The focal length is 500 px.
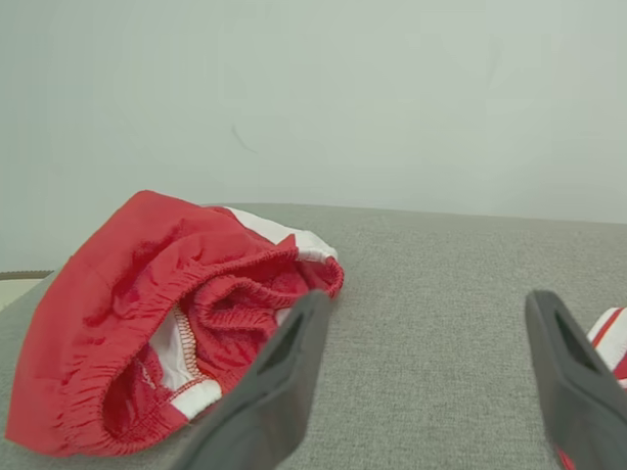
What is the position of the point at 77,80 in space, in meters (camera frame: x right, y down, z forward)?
(-0.273, -0.181, 0.651)

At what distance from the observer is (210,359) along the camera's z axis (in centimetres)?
25.2

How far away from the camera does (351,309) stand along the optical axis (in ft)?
0.975

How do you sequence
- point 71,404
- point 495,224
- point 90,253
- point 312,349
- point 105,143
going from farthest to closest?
point 105,143
point 495,224
point 90,253
point 71,404
point 312,349

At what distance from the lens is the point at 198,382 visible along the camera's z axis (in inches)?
9.35

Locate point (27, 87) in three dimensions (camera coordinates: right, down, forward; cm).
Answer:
(-33.7, -17.6, 66.9)

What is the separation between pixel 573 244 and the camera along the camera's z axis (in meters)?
0.354

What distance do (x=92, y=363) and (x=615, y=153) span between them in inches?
21.88

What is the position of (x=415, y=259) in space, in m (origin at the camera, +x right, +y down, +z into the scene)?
(0.072, 0.017, 0.350)

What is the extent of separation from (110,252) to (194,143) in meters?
0.403

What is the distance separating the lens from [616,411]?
2.48 inches

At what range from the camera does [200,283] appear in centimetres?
25.8

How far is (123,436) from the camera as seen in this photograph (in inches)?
8.51

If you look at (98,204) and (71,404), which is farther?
(98,204)

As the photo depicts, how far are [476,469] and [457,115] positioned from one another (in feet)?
1.466

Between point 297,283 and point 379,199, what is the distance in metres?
0.348

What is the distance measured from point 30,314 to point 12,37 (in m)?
0.433

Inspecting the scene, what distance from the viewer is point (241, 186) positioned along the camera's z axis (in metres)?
0.657

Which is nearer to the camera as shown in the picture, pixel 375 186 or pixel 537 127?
pixel 537 127

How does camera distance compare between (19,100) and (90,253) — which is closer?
(90,253)

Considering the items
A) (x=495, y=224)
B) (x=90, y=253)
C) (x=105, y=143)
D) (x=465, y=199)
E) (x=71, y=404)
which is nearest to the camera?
(x=71, y=404)

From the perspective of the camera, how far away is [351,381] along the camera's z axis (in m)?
0.244

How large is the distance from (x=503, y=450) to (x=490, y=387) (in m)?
0.036
